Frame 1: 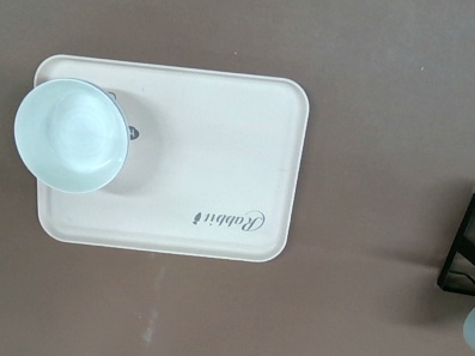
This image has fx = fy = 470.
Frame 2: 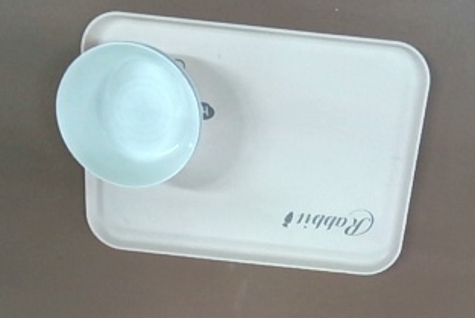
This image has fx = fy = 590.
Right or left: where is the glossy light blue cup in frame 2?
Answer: left
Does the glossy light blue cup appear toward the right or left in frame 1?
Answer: left
